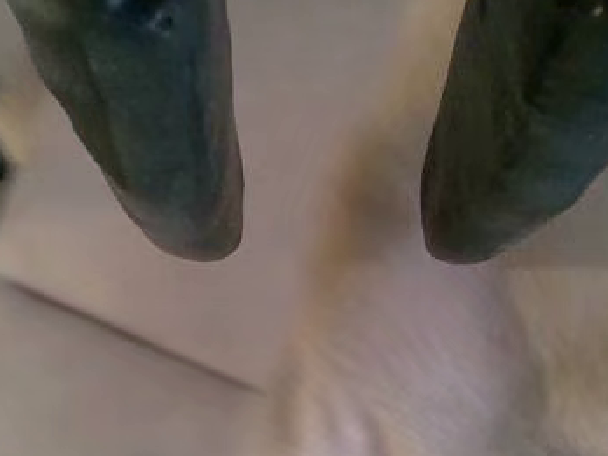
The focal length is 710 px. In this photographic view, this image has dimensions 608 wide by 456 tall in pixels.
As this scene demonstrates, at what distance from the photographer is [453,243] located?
0.096 metres

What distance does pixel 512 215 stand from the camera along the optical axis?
8.5 centimetres

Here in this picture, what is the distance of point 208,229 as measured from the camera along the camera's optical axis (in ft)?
0.274

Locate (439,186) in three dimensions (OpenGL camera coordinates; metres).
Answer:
(0.016, 0.005, -0.088)

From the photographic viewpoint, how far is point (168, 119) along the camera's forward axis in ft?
0.212

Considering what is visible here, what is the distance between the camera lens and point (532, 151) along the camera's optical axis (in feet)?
0.231

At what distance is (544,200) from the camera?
8.0 cm

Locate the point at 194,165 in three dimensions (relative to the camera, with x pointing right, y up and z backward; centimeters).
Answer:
(-1.1, 0.6, -7.2)

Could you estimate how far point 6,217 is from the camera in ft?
1.855

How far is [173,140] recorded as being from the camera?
0.067 metres

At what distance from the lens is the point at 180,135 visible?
67 mm
